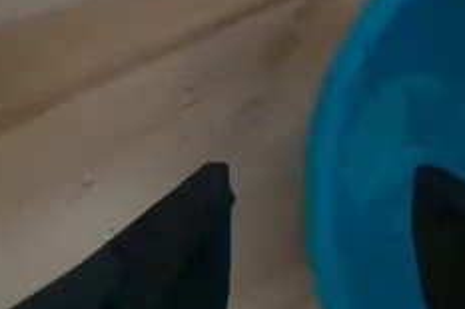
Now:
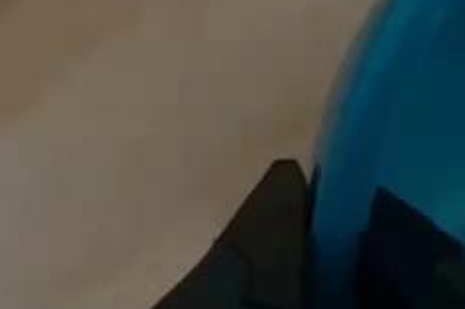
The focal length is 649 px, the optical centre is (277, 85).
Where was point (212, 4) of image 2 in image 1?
[274, 110]
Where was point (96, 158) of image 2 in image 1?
hidden
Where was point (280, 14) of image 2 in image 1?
hidden
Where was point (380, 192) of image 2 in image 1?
on the gripper
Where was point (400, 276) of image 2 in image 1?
on the gripper
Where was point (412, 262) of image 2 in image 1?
on the gripper
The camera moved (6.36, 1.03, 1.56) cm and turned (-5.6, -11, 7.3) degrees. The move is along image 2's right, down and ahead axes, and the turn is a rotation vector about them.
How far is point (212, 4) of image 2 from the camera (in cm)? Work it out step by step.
Match in image 1: (274, 110)
Lens distortion: small
Corrected for the turn = (274, 110) rotated by (5.6, 11, -7.3) degrees = (399, 38)
Disparity in x = 399 - 212 = 187 px
Pixels from centre = 399 - 277 = 122 px
Depth = (focal length × move right - pixels from centre × move ahead) / disparity = (649 × 6.36 - 122 × 1.56) / 187 = (4127.64 - 190.32) / 187 = 3937.32 / 187 = 21.1 cm
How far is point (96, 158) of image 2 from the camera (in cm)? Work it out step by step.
Match in image 1: hidden, so can't triangulate
Depth ≈ 20.6 cm
